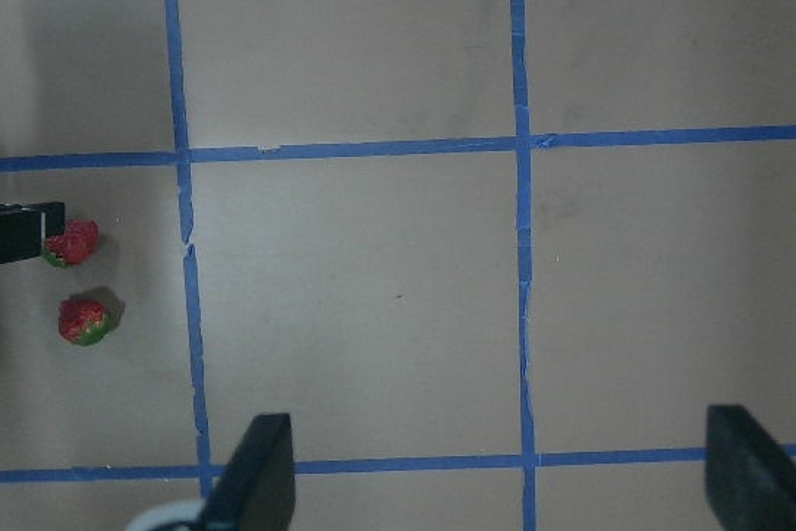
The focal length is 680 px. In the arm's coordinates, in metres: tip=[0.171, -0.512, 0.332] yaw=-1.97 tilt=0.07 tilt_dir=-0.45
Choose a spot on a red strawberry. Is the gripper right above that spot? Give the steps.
Red strawberry: pixel (68, 248)
Going straight down, the gripper lands at: (464, 245)
Error right in the image: about -0.271 m
Error up in the image: about 0.008 m
Image right, in the arm's axes = (cos(yaw), sin(yaw)) = (cos(-1.97), sin(-1.97)) = (-0.389, -0.921)
Image up, in the arm's axes = (-sin(yaw), cos(yaw)) = (0.921, -0.389)
Move = error right * image right + error up * image up = -0.271 * (-0.389, -0.921) + 0.008 * (0.921, -0.389) = (0.113, 0.246) m
Target = tip + move = (0.171, -0.512) + (0.113, 0.246) = (0.284, -0.266) m
Length of the move = sqrt(0.113^2 + 0.246^2) = 0.271 m
Lined up (within 0.02 m)? 0.271 >= 0.02, so no
